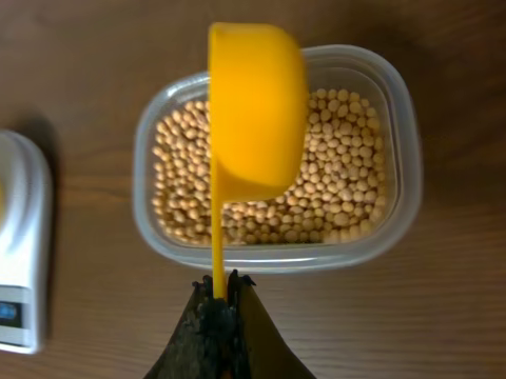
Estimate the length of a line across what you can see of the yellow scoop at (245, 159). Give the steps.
Physical size ≈ 2.9 cm
Opposite edges: (211, 160), (301, 159)
Size in pixels = sqrt((301 - 211)^2 + (160 - 159)^2) = 90 px
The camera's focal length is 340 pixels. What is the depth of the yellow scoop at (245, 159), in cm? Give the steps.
Depth = focal length * physical size / size in pixels = 340 * 2.9 / 90 = 11.0 cm
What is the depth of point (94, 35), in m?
0.371
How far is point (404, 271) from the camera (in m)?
0.212
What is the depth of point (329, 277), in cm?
23.0
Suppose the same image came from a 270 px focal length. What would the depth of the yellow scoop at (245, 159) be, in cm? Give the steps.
Depth = focal length * physical size / size in pixels = 270 * 2.9 / 90 = 8.7 cm
